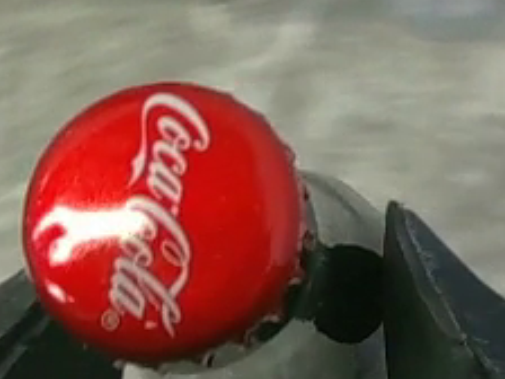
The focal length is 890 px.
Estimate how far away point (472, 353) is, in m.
0.084
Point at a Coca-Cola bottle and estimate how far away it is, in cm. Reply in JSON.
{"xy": [217, 267], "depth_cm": 8.6}
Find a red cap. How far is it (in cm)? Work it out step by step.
Position in the image: (163, 240)
Opposite edges: (23, 243), (302, 203)
Size in the image = √((302 − 23)² + (243 − 203)²) = 282 px
Actual size ≈ 2.8 cm
Depth = focal length × actual size ÷ size in the image = 890 × 2.8 ÷ 282 = 8.8 cm
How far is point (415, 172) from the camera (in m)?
0.379
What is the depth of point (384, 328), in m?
0.137
